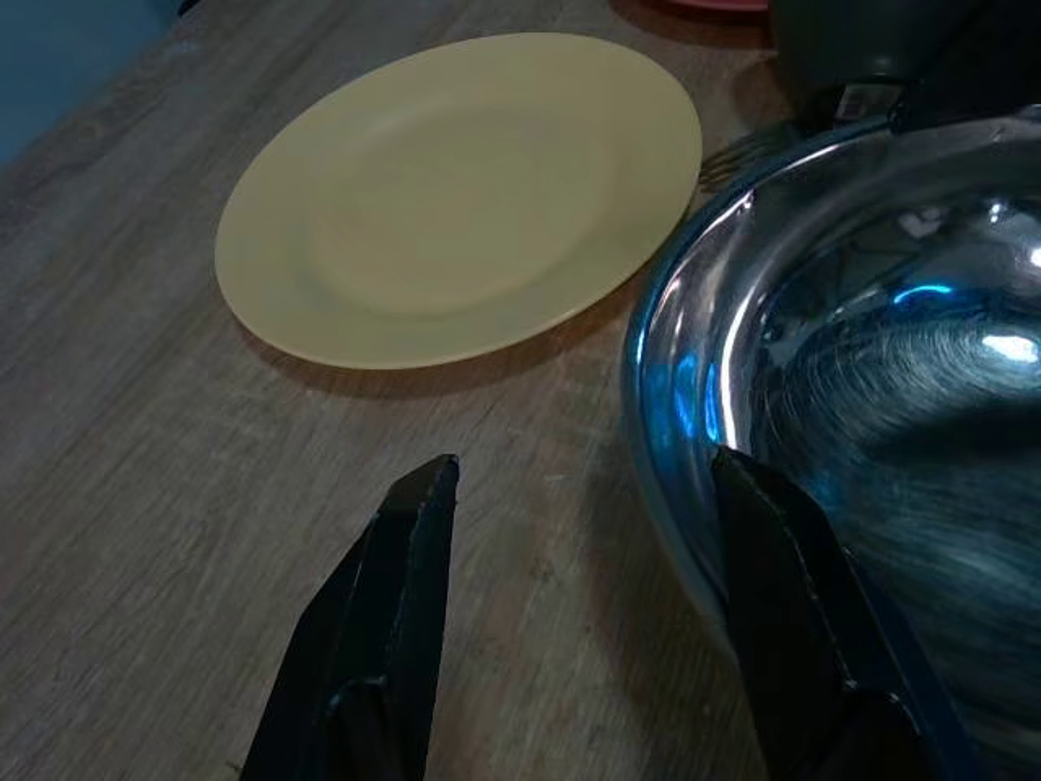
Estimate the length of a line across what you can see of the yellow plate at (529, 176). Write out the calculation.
True size ≈ 20.9 cm
Opposite edges: (218, 280), (697, 121)
Size in the image = √((697 − 218)² + (280 − 121)²) = 505 px
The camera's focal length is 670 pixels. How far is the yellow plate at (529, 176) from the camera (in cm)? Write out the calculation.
Depth = focal length × true size / size in the image = 670 × 20.9 / 505 = 27.7 cm
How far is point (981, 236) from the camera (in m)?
0.166
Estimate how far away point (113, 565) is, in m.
0.226
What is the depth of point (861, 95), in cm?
23.7
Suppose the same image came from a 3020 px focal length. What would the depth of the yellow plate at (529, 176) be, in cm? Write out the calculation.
Depth = focal length × true size / size in the image = 3020 × 20.9 / 505 = 125.0 cm
